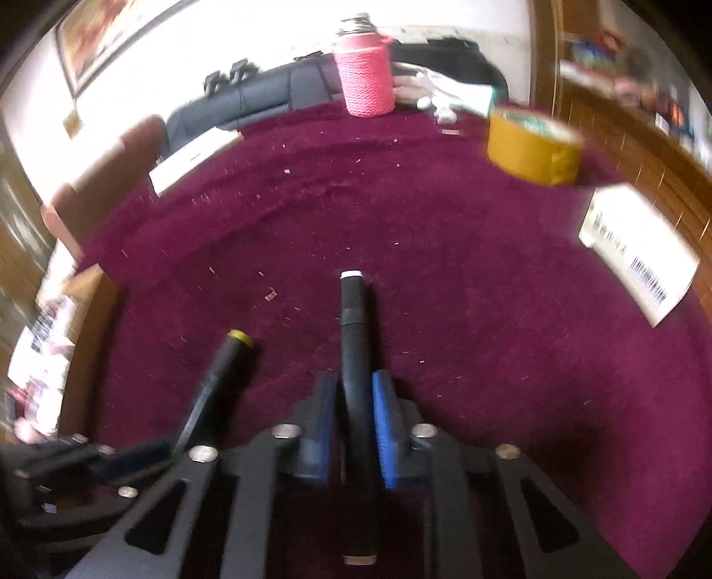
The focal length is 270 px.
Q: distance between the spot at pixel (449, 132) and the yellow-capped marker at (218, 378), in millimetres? 356mm
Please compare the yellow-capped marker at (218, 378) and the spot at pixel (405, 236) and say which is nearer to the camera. the yellow-capped marker at (218, 378)
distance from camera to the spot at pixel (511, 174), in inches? 8.4in
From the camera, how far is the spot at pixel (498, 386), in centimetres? 11.6cm
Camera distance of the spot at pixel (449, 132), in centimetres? 27.8cm
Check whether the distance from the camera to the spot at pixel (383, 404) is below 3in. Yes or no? no
